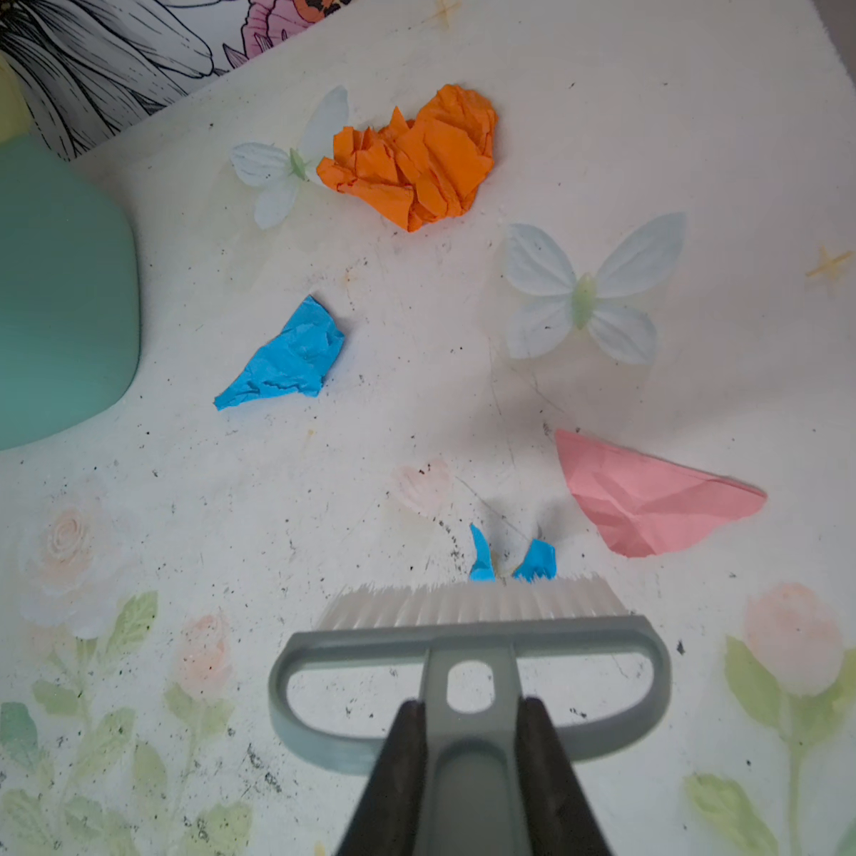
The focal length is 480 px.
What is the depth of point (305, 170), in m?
0.354
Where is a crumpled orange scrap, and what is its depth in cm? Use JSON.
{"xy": [423, 159], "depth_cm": 30.8}
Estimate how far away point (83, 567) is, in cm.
34.5
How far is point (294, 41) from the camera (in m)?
0.380
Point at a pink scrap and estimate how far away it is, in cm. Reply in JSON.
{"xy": [653, 493], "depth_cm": 24.9}
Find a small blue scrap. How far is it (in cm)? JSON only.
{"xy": [533, 558], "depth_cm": 24.2}
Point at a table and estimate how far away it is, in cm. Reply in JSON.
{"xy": [839, 668], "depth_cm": 21.6}
